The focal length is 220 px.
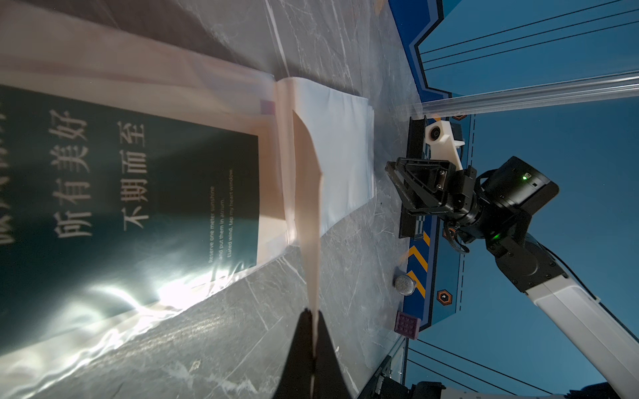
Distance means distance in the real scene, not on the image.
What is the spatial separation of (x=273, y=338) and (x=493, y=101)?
882mm

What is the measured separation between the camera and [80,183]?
0.302ft

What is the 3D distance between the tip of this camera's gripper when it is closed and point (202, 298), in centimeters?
8.2

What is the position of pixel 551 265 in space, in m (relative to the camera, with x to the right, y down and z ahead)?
(0.342, 0.093, 0.319)

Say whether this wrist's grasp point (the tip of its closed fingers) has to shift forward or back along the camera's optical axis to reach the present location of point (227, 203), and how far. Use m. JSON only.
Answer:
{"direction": "forward", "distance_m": 0.049}

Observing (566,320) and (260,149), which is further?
(566,320)

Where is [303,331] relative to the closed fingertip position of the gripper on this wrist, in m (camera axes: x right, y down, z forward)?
(-0.004, -0.005, -0.016)

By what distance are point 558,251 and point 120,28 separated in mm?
920

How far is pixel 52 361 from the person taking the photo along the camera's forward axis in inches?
3.62

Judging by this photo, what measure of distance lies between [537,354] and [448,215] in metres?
0.601

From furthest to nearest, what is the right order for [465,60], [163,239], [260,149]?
[465,60] → [260,149] → [163,239]

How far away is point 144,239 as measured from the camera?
0.110 m

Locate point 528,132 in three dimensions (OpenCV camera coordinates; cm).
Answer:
(64.4, -17.9, 66.6)

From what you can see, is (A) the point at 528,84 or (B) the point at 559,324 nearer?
(B) the point at 559,324

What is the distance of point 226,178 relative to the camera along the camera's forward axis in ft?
0.471

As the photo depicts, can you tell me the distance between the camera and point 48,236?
0.281 feet

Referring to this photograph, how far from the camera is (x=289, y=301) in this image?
0.771ft

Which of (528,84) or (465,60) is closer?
(465,60)

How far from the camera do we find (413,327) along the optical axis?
0.614 m

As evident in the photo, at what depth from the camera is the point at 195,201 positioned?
12.9cm

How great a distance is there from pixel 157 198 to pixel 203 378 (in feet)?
0.428

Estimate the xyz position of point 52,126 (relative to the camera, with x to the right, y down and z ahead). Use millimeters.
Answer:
(-101, -26, 87)

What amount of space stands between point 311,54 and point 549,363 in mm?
890

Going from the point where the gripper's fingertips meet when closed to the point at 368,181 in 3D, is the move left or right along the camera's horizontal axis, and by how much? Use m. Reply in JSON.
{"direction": "right", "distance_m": 0.091}

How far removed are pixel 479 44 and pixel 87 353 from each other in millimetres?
788

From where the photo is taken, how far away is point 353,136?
0.986ft

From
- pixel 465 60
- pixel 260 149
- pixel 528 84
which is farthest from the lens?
pixel 528 84
